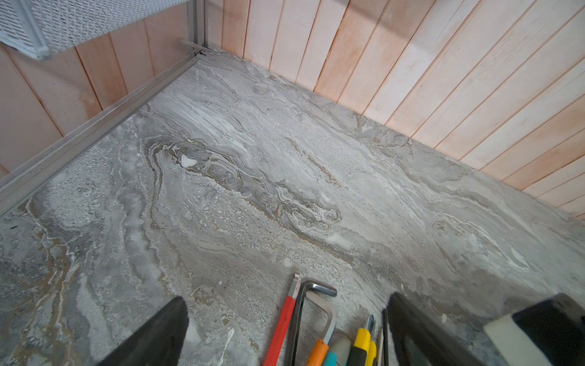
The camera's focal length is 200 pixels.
[request] In this picture, how far from the camera is the surface at [382, 212]? In cm, please.
[reply] 33.7 centimetres.
[request] What's the camera depth reading for the surface at [464, 64]? In cm, please.
[reply] 41.6 centimetres.
[request] camera to the surface at [484, 121] distance pls
In cm, please.
[reply] 47.3 centimetres.
[request] Depth to the surface at [274, 57], please. In cm, please.
[reply] 48.7 centimetres.
[request] How long would a straight line from the surface at [229, 209] to the surface at [228, 244] be? In cm, please.
[reply] 4.3 centimetres.
[request] From the surface at [274, 57], how far is the surface at [391, 193]? In cm, please.
[reply] 38.9 centimetres.
[request] How far does the camera sit from the surface at [228, 244]? In cm, please.
[reply] 23.6 centimetres.
[request] Is the surface at [229, 209] in excess of 20 centimetres from the lens?
[reply] Yes.
